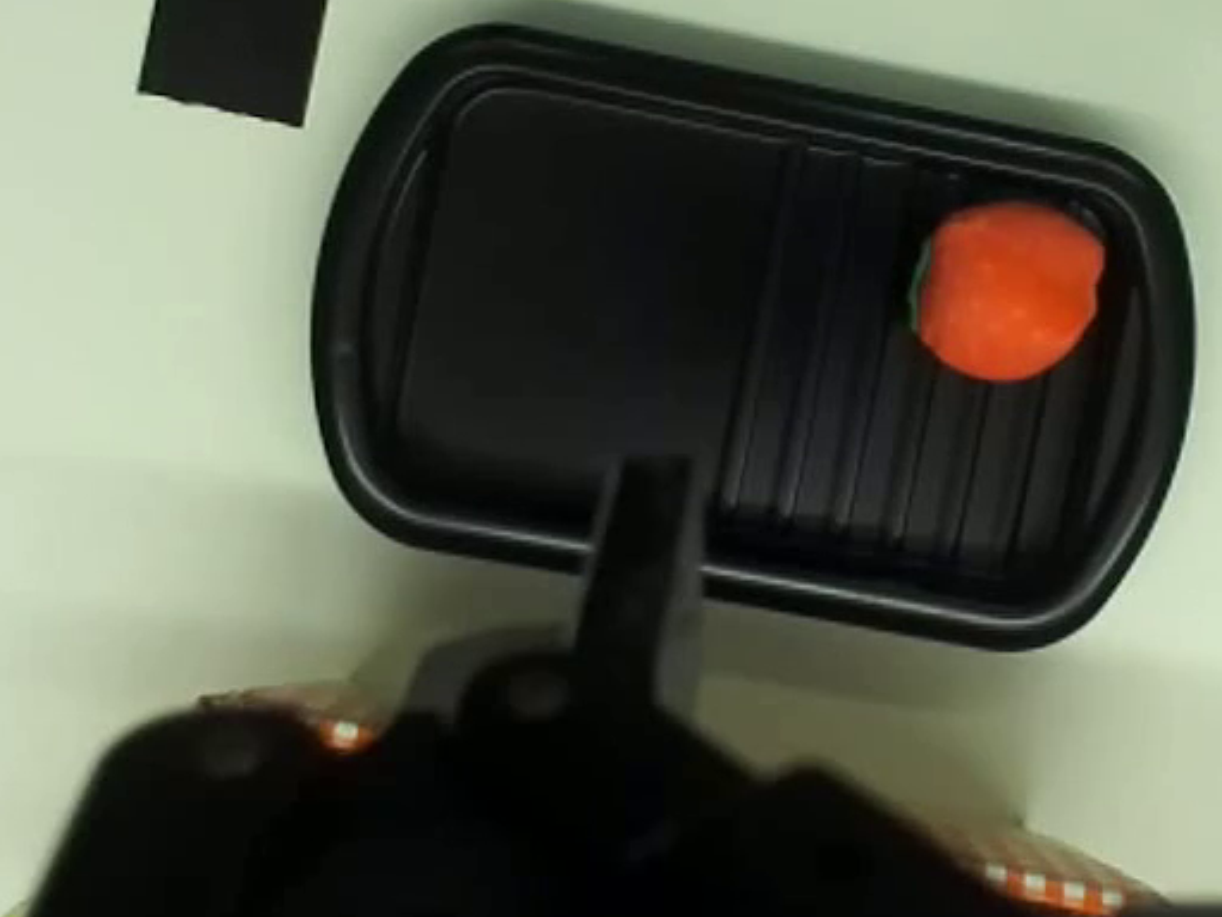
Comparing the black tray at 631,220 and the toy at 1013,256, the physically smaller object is the toy.
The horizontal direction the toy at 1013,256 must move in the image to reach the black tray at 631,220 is left.
